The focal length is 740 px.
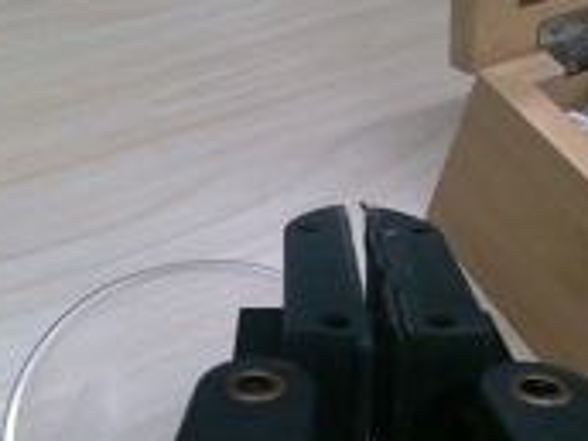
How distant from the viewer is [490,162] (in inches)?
9.60

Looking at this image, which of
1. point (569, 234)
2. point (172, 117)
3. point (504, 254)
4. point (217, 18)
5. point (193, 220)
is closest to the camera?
point (569, 234)

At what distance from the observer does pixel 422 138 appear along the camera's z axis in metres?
0.321

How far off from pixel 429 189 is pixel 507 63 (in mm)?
76

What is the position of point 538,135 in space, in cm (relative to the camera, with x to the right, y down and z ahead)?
(7.2, -2.5, 22.0)

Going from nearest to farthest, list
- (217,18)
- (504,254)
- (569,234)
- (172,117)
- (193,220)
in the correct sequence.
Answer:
(569,234), (504,254), (193,220), (172,117), (217,18)

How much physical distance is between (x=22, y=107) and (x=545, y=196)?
21.3 cm

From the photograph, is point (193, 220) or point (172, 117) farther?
point (172, 117)

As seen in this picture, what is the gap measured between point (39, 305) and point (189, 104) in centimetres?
11.4

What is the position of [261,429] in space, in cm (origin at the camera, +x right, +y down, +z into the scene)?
(-0.3, 1.9, 6.6)

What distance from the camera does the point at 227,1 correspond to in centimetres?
37.4

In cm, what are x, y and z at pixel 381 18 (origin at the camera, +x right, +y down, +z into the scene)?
(4.4, -10.2, 37.6)

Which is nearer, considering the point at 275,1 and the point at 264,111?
the point at 264,111

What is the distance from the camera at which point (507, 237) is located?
0.814ft

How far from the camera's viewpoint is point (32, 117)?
30.8 cm

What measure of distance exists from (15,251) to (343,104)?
152 millimetres

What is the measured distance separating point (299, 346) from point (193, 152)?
9.00 inches

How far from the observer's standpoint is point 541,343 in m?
0.249

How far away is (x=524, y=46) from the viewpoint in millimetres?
242

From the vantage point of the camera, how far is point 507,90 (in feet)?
0.753

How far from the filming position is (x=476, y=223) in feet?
0.856

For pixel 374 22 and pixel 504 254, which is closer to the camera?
pixel 504 254

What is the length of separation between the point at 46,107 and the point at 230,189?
0.294 feet
